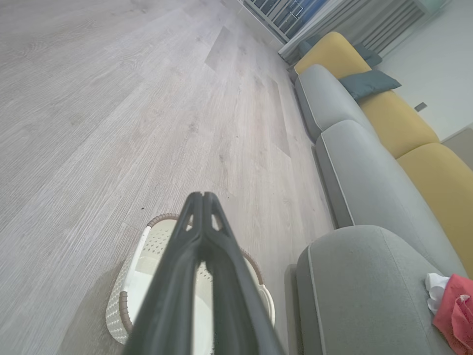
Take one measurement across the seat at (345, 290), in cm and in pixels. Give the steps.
True size ~ 33.2 cm
Edges: (296, 290), (425, 290)
Apparent size = 425 - 296 = 129 px
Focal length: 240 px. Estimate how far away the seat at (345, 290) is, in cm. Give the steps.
Depth = focal length * true size / apparent size = 240 * 33.2 / 129 = 61.8 cm
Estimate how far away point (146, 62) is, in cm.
109.6
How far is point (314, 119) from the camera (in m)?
2.031
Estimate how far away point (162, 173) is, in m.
0.762
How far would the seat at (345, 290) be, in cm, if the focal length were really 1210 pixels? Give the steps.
Depth = focal length * true size / apparent size = 1210 * 33.2 / 129 = 311.4 cm
